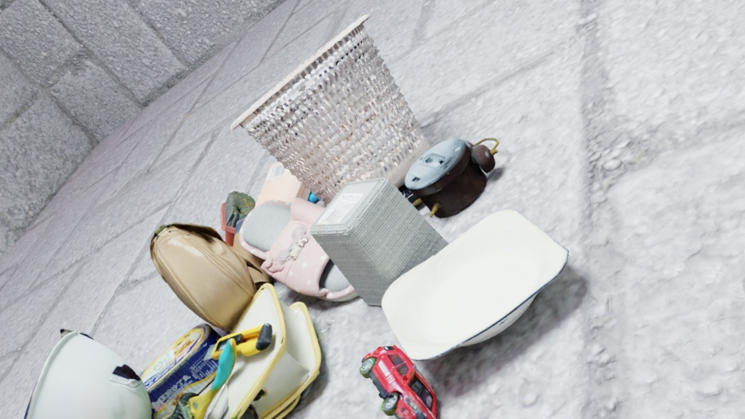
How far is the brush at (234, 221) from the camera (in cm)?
130.6
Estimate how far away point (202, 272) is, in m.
0.951
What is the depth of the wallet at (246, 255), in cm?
112.2
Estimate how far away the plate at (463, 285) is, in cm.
71.3
